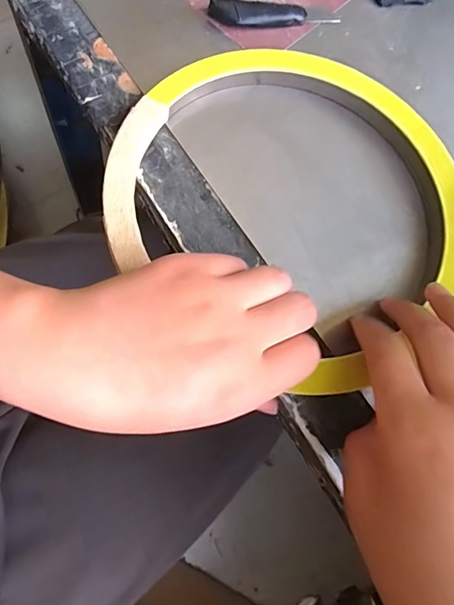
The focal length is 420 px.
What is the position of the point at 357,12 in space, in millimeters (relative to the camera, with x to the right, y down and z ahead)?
(105, -238, 331)

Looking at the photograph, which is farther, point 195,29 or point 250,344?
point 195,29

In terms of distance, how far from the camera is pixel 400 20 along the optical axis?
13.29 inches

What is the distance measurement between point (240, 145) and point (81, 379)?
19.5 cm

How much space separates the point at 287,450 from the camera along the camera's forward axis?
98.7 centimetres

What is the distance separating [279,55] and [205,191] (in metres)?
0.11

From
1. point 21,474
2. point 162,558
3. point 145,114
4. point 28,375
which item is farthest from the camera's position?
point 162,558

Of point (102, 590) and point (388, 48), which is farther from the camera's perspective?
point (102, 590)

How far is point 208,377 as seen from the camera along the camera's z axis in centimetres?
18.6

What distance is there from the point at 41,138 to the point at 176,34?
866 millimetres

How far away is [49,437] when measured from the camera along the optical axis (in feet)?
1.35

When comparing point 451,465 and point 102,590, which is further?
point 102,590

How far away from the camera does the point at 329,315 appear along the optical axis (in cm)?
27.4

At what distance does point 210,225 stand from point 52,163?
36.79 inches

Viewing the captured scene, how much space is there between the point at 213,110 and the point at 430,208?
0.523 ft

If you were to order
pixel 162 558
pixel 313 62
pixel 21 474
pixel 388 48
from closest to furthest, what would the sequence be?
pixel 313 62
pixel 388 48
pixel 21 474
pixel 162 558

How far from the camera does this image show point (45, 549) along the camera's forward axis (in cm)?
37.6

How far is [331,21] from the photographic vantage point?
1.054 ft

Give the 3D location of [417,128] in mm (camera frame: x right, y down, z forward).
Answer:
(124, -120, 294)

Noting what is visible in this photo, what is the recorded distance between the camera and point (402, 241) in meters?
0.29

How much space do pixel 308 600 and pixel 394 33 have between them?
3.318ft

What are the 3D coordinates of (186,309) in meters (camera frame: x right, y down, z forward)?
(-0.019, 0.001, 0.190)

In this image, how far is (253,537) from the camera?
38.16 inches
